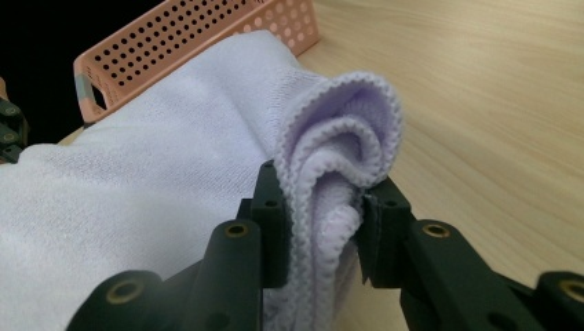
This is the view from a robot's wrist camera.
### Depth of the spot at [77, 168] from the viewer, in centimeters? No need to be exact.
~15 cm

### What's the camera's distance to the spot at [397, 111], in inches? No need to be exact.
~3 in

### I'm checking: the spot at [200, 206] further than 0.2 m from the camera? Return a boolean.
false

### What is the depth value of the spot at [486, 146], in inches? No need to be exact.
~9 in

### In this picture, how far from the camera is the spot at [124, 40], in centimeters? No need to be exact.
~45 cm

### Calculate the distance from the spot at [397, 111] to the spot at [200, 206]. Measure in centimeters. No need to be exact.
~11 cm

